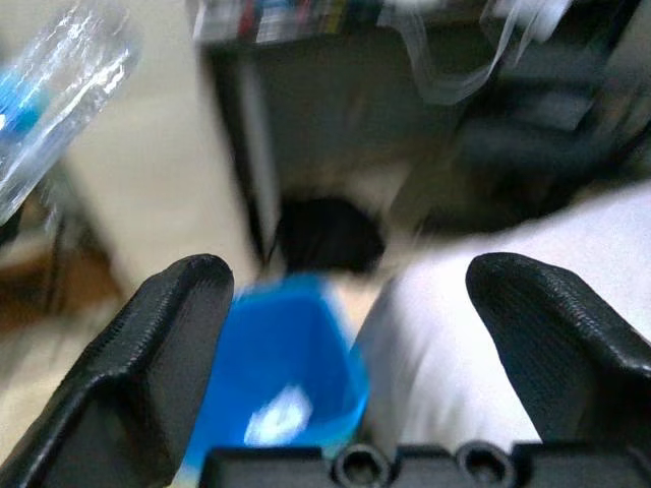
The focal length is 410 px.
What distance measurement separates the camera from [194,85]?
2.650 ft

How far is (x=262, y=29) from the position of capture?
0.76 meters

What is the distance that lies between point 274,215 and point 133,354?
0.99 metres

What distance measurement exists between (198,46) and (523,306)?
84.1 centimetres

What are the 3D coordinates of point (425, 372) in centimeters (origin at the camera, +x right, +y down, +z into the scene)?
(10.2, 13.5, 42.1)

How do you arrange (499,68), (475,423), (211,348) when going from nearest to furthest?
(211,348) → (475,423) → (499,68)

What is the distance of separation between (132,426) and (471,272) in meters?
0.08

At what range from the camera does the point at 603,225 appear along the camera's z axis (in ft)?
1.85

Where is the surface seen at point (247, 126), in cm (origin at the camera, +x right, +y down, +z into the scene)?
(-16.9, -24.8, 89.7)

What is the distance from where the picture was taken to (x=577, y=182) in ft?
2.77

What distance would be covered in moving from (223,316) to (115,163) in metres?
0.86

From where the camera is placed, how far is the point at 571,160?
2.745 ft

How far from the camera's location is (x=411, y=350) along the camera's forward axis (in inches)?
17.78

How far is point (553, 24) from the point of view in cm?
86.7

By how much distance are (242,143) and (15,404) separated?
2.545 ft

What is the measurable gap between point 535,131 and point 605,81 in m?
0.20

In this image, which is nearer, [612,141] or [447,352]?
[447,352]

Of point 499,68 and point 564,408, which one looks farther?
point 499,68

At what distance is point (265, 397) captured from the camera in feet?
2.81

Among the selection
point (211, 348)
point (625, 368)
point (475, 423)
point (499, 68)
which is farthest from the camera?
point (499, 68)

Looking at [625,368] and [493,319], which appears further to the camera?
[493,319]

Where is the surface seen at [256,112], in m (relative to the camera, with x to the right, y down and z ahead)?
(-0.147, -0.275, 0.884)

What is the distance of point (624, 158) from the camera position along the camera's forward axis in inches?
30.40
